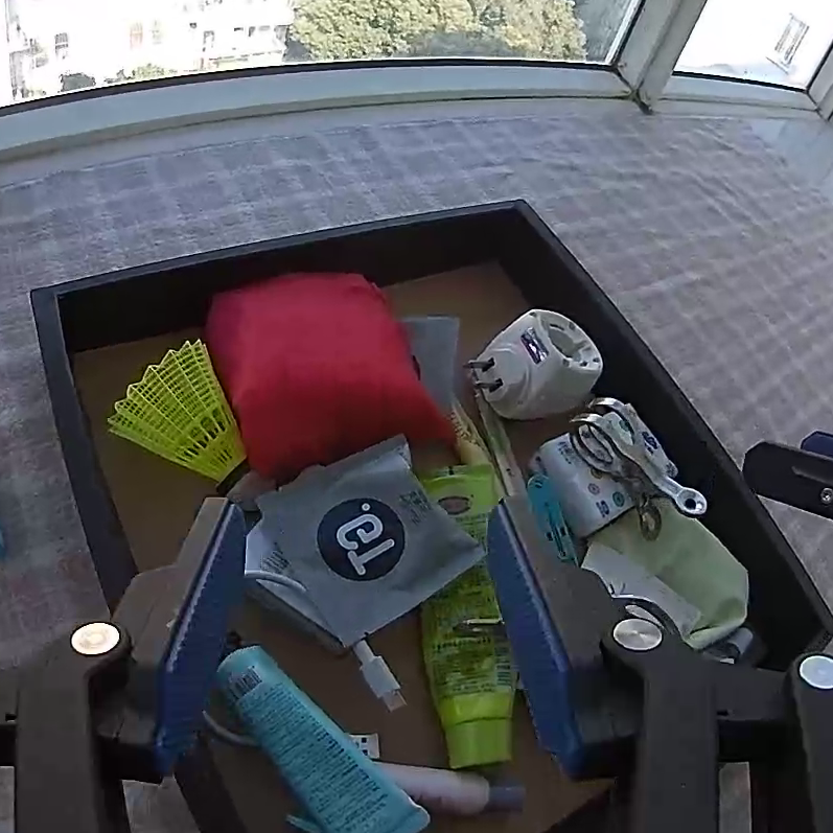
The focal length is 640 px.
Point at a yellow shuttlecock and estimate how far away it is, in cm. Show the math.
Location: (179, 409)
Edge pixels: (136, 377), (237, 428)
Size in the image = sqrt((237 - 136)^2 + (428 - 377)^2) = 113 px
True size: about 5.2 cm
Depth = focal length * true size / size in the image = 640 * 5.2 / 113 = 29.5 cm
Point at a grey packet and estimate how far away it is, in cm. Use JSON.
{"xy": [366, 539], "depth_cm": 26.8}
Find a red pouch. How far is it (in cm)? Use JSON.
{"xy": [320, 367], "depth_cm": 30.2}
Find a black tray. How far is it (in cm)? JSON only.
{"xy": [68, 389], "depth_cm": 26.7}
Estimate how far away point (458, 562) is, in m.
0.26
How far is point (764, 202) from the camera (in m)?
0.66
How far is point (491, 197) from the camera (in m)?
0.51
